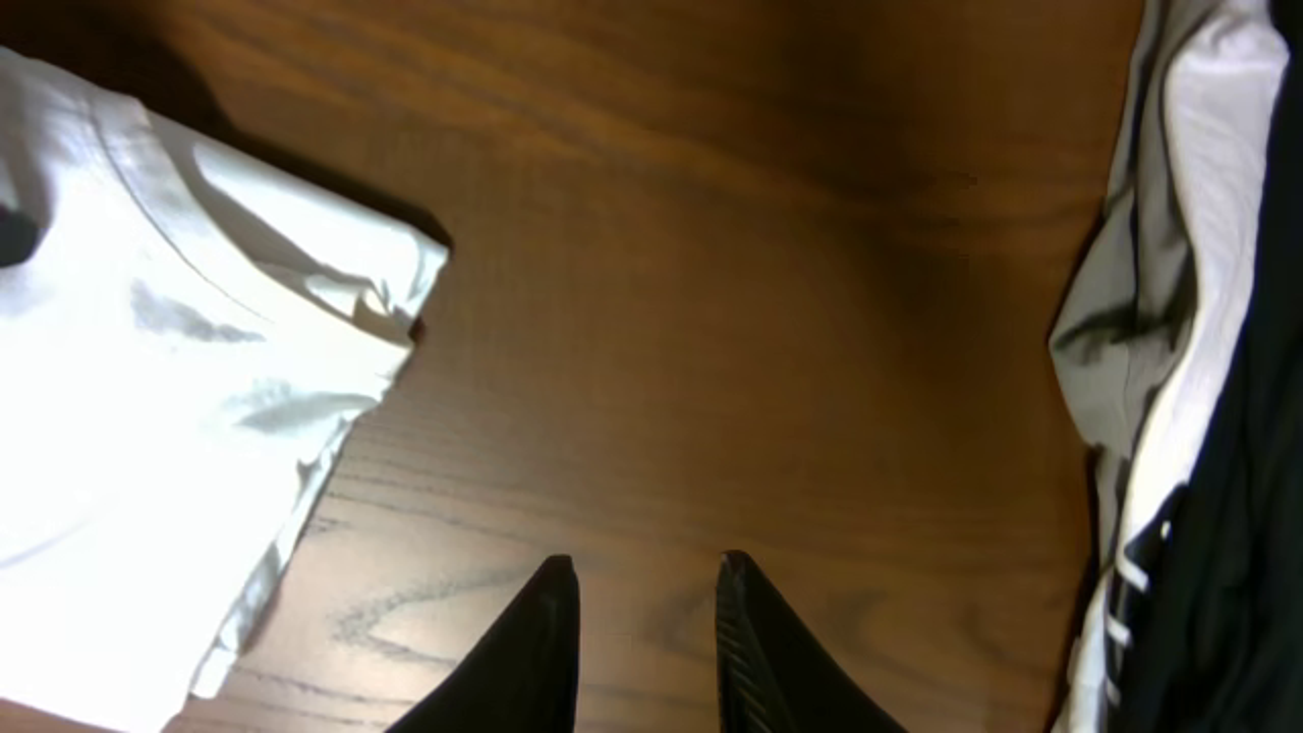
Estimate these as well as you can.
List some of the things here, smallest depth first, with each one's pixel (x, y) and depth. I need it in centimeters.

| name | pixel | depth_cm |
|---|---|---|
| white cloth | [196, 330] | 24.0 |
| white cloth | [1222, 86] | 31.7 |
| black cloth | [1218, 628] | 33.7 |

